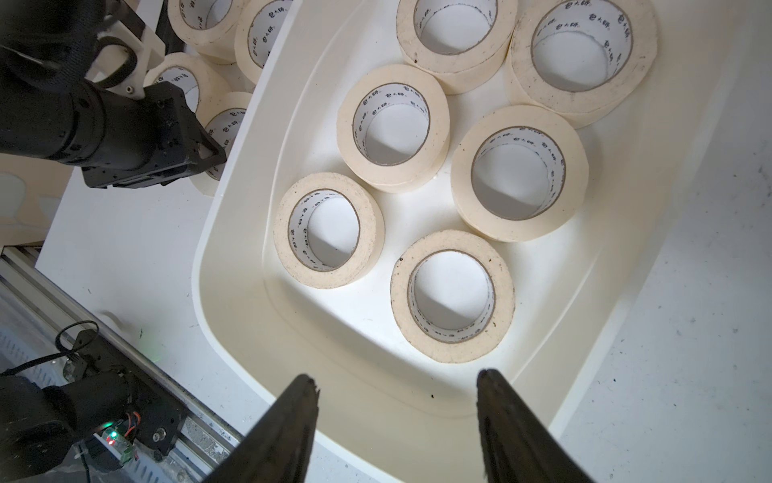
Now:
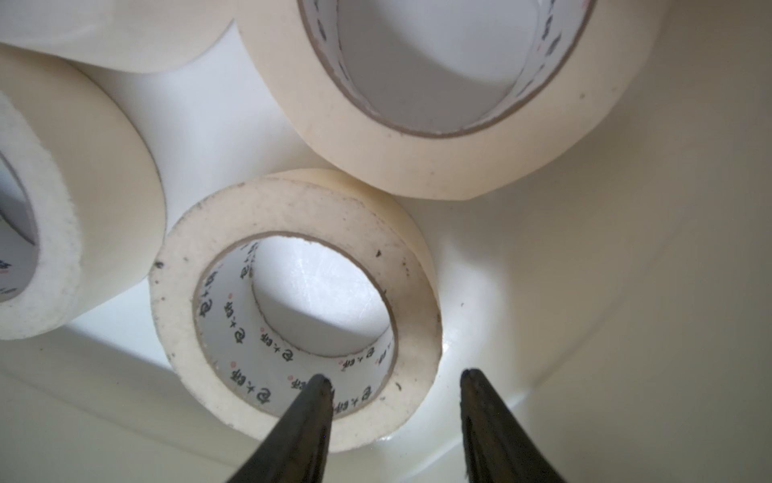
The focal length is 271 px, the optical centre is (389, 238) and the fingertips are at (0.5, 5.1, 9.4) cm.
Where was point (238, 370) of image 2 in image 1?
[416, 315]
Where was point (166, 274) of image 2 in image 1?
[402, 263]
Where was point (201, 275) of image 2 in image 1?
[416, 265]
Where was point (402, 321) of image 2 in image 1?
[498, 289]
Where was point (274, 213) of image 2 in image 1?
[451, 242]
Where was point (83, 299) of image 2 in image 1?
[360, 273]
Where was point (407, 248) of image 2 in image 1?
[501, 260]
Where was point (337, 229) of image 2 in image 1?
[475, 249]
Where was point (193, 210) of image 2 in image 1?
[420, 239]
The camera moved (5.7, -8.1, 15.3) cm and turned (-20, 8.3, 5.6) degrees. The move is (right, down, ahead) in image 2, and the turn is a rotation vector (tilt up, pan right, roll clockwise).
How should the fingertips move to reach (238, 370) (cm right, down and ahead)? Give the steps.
Match in image 1: (416, 315)
Lens distortion: small
Without the rotation = (416, 315) rotated by (20, -8.3, -5.6) degrees = (379, 217)
Disparity in y = 217 − 370 = -153 px
Pixels from centre = 217 − 238 = -21 px
Depth = (focal length × move down − pixels from centre × move ahead) ÷ disparity = (271 × (-8.1) − (-21) × 15.3) ÷ (-153) = (-2195.1 − (-321.3)) ÷ (-153) = -1873.8 ÷ (-153) = 12.2 cm
Right of the camera ≈ -6.8 cm
Down from the camera ≈ 5.6 cm
From the fingertips = (right, down, depth) − fingertips = (-6.8, 5.6, 12.2) − (0.5, 5.1, 9.4) = (-7.3, 0.5, 2.8) cm
Between the fingers? no
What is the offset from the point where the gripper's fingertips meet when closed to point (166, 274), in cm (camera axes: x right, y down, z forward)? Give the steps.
Match in image 1: (402, 263)
Lens distortion: small
Without the rotation = (402, 263) rotated by (20, -8.3, -5.6) degrees = (360, 167)
Disparity in x = 360 − 166 = 194 px
Pixels from centre = 360 − 389 = -29 px
Depth = (focal length × move right − pixels from centre × move ahead) ÷ disparity = (271 × 5.7 − (-29) × 15.3) ÷ 194 = (1544.7 − (-443.7)) ÷ 194 = 1988.4 ÷ 194 = 10.2 cm
Right of the camera = (x − centre x) × depth ÷ focal length = (166 − 389) × 10.2 ÷ 271 = -8.4 cm
Down from the camera = (y − centre y) × depth ÷ focal length = (274 − 238) × 10.2 ÷ 271 = 1.4 cm
From the fingertips = (right, down, depth) − fingertips = (-8.4, 1.4, 10.2) − (0.5, 5.1, 9.4) = (-8.9, -3.7, 0.8) cm
Between the fingers? no
